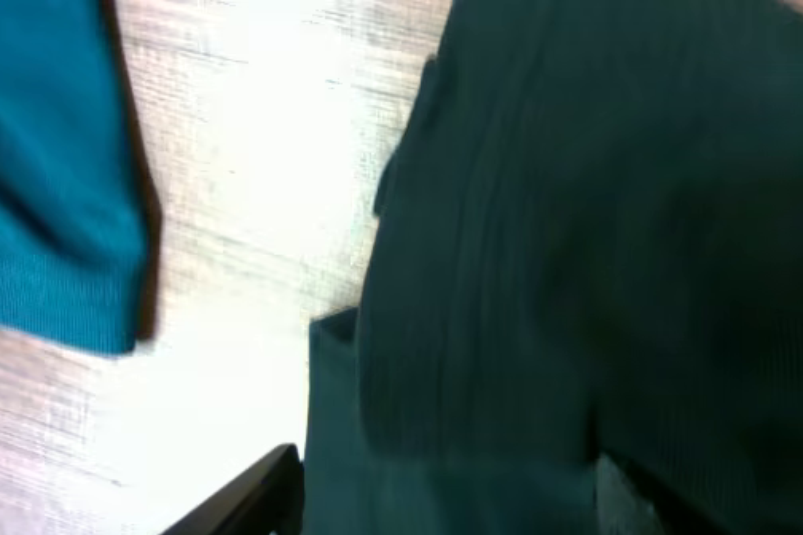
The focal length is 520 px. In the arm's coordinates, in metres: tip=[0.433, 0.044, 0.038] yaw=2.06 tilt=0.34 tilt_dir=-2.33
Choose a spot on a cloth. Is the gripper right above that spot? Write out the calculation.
Cloth: pixel (43, 223)
Spot straight below the gripper: (466, 397)
Gap right in the picture ≈ -0.113 m
Gap up in the picture ≈ 0.043 m
Picture right, in the arm's axes = (cos(yaw), sin(yaw)) = (cos(2.06), sin(2.06)) = (-0.470, 0.883)
Picture up, in the arm's axes = (-sin(yaw), cos(yaw)) = (-0.883, -0.470)
Move = gap right × picture right + gap up × picture up = -0.113 × (-0.470, 0.883) + 0.043 × (-0.883, -0.470) = (0.015, -0.120) m
New position = tip + move = (0.433, 0.044) + (0.015, -0.120) = (0.448, -0.076) m
Distance to move = √(0.015² + (-0.120)²) = 0.121 m
Lined up (within 0.02 m)? 0.121 ≥ 0.02, so no
